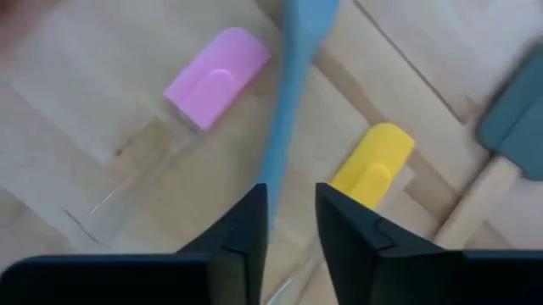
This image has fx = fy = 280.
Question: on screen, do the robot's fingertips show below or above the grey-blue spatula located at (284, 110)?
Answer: Below.

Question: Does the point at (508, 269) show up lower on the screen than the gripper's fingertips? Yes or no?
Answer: Yes.

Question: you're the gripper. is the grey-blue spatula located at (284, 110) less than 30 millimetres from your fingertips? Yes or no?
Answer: No.

